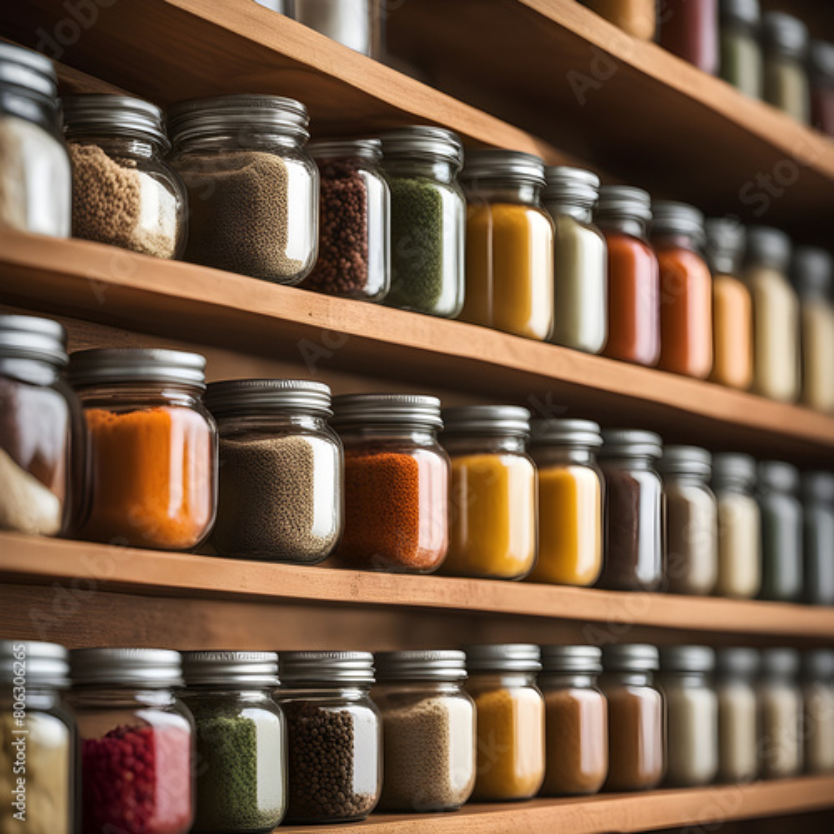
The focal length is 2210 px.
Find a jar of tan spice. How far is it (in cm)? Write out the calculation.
Pixel: (574, 721)
Endpoints: (571, 646), (577, 794)
Span in pixels = √((577 - 571)² + (794 - 646)²) = 148 px
Real span ≈ 9.5 cm
Distance = focal length × real span / span in pixels = 2210 × 9.5 / 148 = 141.9 cm
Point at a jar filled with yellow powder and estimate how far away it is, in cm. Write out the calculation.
Pixel: (491, 492)
Endpoints: (486, 406), (494, 577)
Span in pixels = √((494 - 486)² + (577 - 406)²) = 171 px
Real span ≈ 10.6 cm
Distance = focal length × real span / span in pixels = 2210 × 10.6 / 171 = 137.0 cm
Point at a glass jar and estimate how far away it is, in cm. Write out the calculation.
Pixel: (147, 447)
Endpoints: (132, 349), (162, 549)
Span in pixels = √((162 - 132)² + (549 - 349)²) = 202 px
Real span ≈ 10.7 cm
Distance = focal length × real span / span in pixels = 2210 × 10.7 / 202 = 117.1 cm
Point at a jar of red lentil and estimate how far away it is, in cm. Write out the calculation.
Pixel: (392, 482)
Endpoints: (386, 394), (399, 571)
Span in pixels = √((399 - 386)² + (571 - 394)²) = 177 px
Real span ≈ 10.4 cm
Distance = focal length × real span / span in pixels = 2210 × 10.4 / 177 = 129.9 cm
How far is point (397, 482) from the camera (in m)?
1.288
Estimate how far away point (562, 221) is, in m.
1.453
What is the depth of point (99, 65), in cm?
128.8
